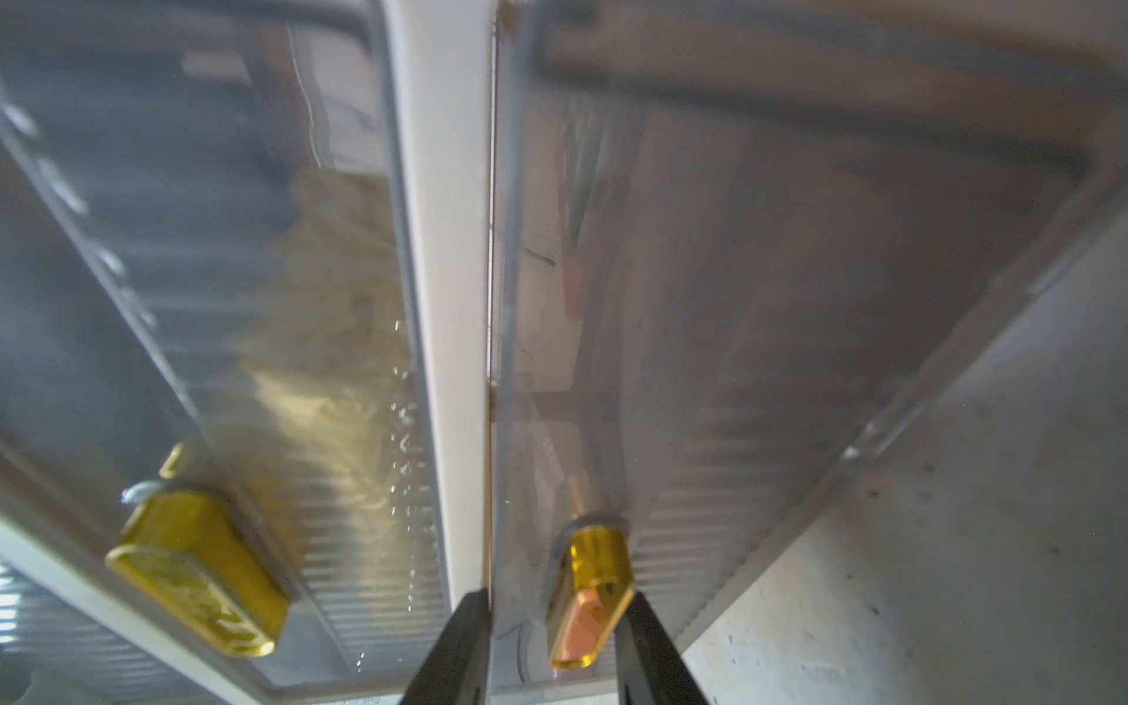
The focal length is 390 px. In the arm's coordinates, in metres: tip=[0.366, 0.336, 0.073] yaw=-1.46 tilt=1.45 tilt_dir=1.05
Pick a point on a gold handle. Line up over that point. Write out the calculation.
Gold handle: at (596, 586)
Going straight down, the gripper lands at: (558, 596)
Gap right in the image: about 0.013 m
Gap up in the image: about 0.006 m
Image right, in the arm's axes = (cos(yaw), sin(yaw)) = (cos(-1.46), sin(-1.46)) = (0.111, -0.994)
Image up, in the arm's axes = (-sin(yaw), cos(yaw)) = (0.994, 0.111)
Move = gap right * image right + gap up * image up = 0.013 * (0.111, -0.994) + 0.006 * (0.994, 0.111) = (0.007, -0.012) m
New position = tip + move = (0.366, 0.336) + (0.007, -0.012) = (0.373, 0.324) m
Length of the move = sqrt(0.007^2 + (-0.012)^2) = 0.014 m
Lined up before moving (within 0.02 m)? 0.014 < 0.02, so yes
